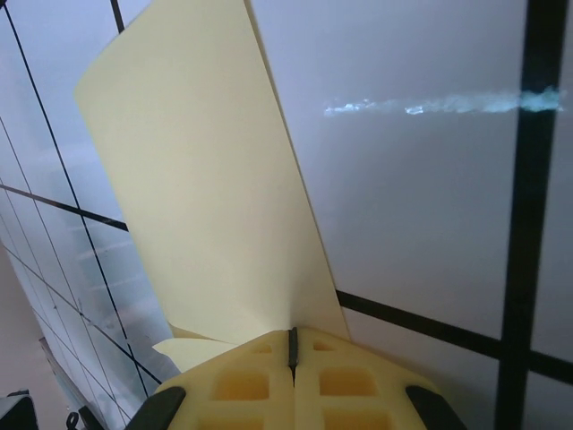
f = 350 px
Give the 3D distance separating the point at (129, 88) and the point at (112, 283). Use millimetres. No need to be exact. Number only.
127
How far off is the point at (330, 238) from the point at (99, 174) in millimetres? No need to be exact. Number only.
119
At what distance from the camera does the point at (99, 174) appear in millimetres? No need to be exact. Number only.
150
